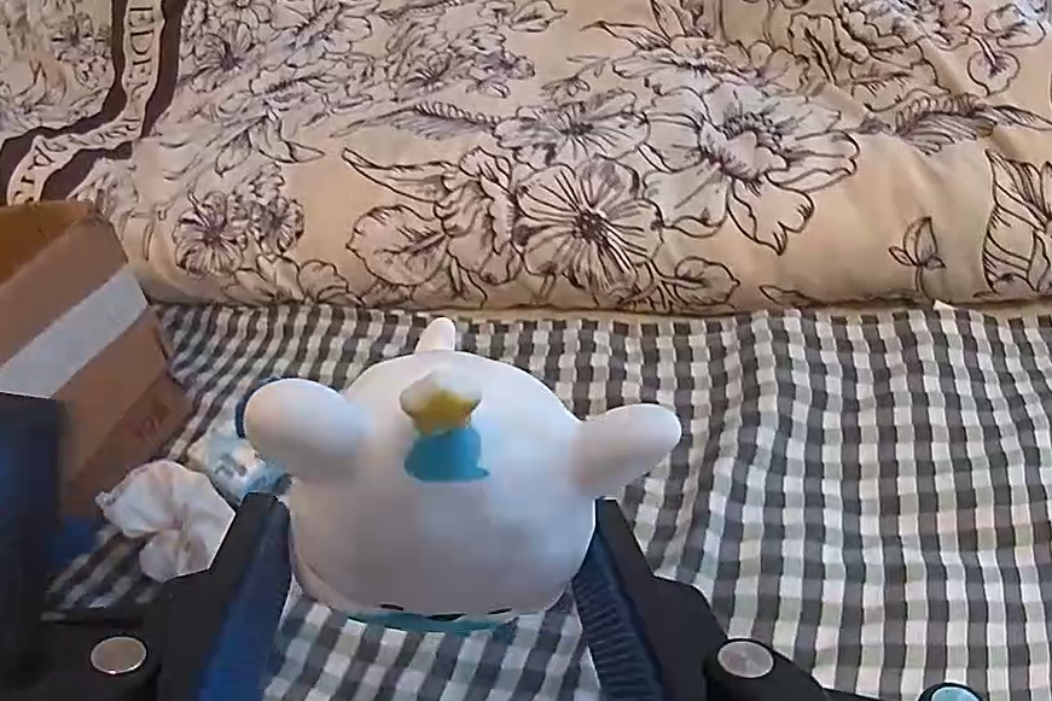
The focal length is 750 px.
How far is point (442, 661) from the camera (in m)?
0.286
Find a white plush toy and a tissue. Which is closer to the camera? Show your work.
White plush toy: pixel (452, 490), depth ≈ 8.7 cm
Tissue: pixel (167, 513), depth ≈ 35.6 cm
Compare the depths: 8.7 < 35.6
Answer: white plush toy
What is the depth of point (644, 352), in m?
0.407
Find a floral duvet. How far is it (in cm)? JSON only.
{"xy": [553, 91], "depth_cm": 51.8}
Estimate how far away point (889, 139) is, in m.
0.360
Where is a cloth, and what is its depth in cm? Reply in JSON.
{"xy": [916, 538], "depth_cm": 26.8}
